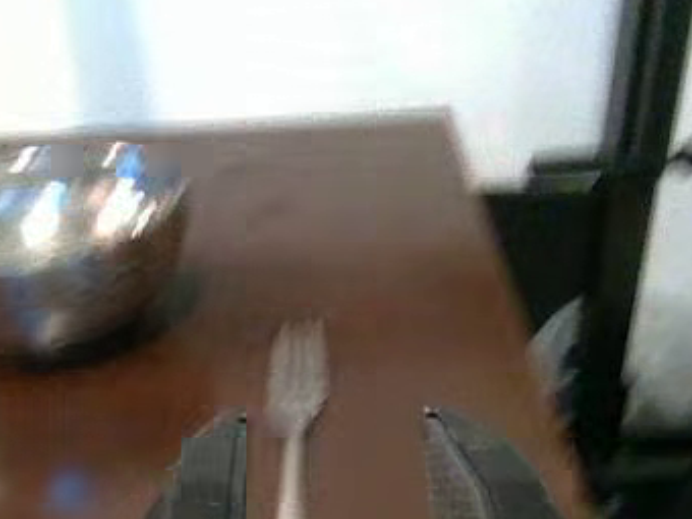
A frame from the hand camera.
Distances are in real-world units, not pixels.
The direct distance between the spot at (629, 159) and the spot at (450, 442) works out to 85.4 centimetres.
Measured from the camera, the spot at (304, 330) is 39.6 centimetres away.
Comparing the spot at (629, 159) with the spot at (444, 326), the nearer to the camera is the spot at (444, 326).
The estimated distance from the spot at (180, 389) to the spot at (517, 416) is 14.3 centimetres.
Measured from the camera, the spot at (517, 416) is 32.7 centimetres away.
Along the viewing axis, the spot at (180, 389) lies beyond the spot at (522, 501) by 27.0 centimetres.
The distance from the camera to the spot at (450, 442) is 9.7 centimetres.
